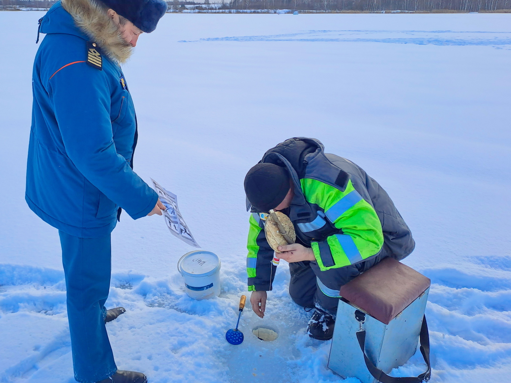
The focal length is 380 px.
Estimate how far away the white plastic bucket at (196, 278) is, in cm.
214.3
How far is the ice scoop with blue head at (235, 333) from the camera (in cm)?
189.8
